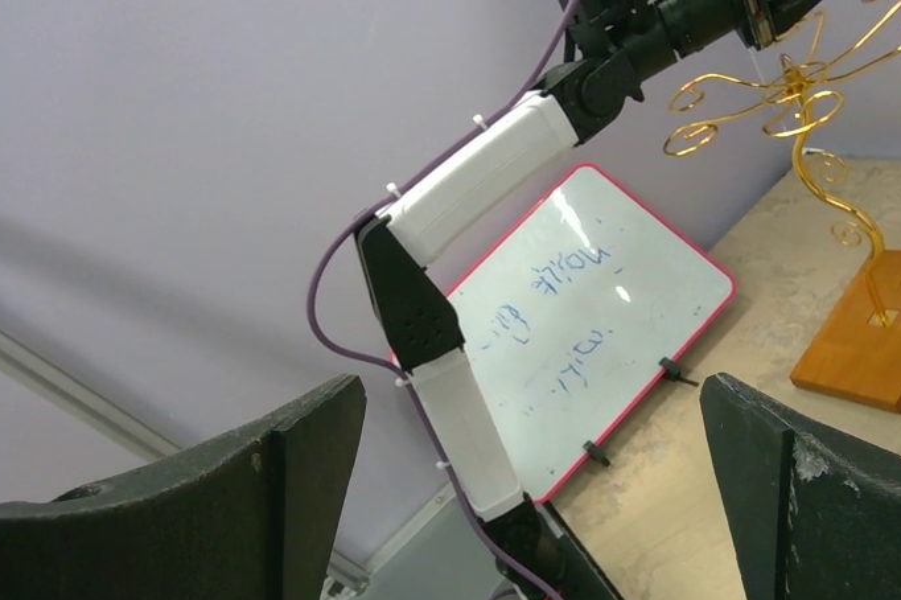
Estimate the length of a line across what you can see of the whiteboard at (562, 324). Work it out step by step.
Actual size ≈ 29.2 cm
Edges: (486, 255), (641, 395)
Size in pixels = √((641 - 486)² + (395 - 255)²) = 209 px
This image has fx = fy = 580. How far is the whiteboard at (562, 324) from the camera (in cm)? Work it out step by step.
Distance from the camera = focal length × actual size / size in pixels = 580 × 29.2 / 209 = 81.0 cm
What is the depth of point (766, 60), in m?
0.919
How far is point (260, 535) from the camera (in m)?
0.095
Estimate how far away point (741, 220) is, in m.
0.956
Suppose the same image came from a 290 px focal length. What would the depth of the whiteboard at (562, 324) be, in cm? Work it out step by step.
Distance from the camera = focal length × actual size / size in pixels = 290 × 29.2 / 209 = 40.5 cm
